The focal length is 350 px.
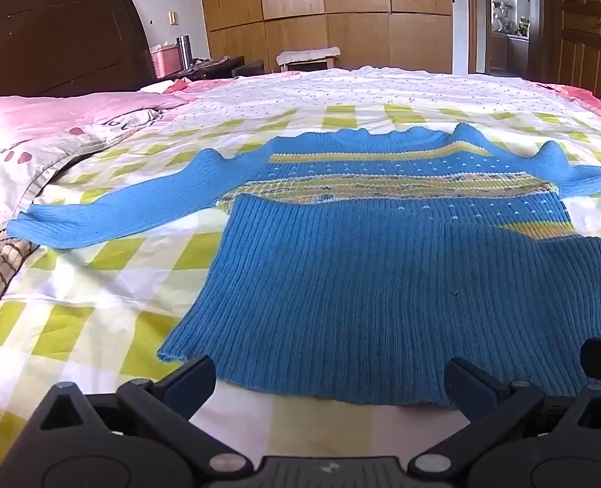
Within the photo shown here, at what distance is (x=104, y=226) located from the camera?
1.204ft

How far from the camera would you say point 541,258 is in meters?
0.208

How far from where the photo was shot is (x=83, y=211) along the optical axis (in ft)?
1.293

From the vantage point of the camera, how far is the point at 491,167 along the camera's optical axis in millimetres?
351

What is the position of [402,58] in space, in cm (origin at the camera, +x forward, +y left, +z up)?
(204.2, -64.8, 126.5)

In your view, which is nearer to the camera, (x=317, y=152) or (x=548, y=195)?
(x=548, y=195)

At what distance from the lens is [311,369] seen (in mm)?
190

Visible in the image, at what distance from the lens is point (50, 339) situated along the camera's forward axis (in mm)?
233

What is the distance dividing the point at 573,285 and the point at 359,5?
2.329 m

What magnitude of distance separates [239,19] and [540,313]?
252.9cm

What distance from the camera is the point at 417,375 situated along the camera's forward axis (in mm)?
174

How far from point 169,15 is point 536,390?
7.528 ft

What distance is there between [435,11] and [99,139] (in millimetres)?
2155

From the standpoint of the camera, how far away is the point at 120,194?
40.1cm

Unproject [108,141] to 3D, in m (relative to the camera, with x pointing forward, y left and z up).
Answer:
(0.722, 0.461, 0.253)

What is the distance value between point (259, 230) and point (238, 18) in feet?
7.851

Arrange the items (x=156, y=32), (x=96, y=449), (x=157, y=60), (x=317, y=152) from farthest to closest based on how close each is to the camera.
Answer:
1. (x=156, y=32)
2. (x=157, y=60)
3. (x=317, y=152)
4. (x=96, y=449)

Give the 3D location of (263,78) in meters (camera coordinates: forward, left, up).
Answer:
(1.232, 0.152, 0.637)

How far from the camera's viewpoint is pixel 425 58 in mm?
2019

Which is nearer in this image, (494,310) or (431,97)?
(494,310)

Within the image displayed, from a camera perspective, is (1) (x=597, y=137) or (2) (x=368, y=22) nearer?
(1) (x=597, y=137)

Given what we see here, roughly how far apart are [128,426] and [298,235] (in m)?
0.211

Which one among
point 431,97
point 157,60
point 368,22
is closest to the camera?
point 431,97
